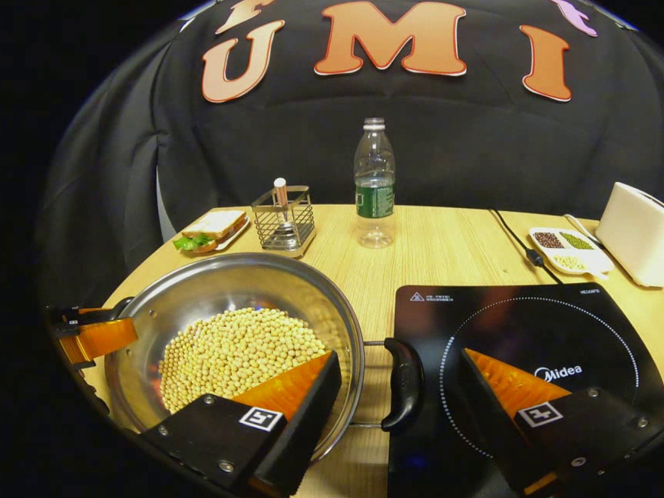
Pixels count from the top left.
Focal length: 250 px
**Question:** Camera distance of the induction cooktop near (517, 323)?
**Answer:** About 17.3 centimeters.

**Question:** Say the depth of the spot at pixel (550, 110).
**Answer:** About 33.1 centimeters.

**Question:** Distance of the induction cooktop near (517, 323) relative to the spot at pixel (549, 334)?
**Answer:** About 3.7 centimeters.

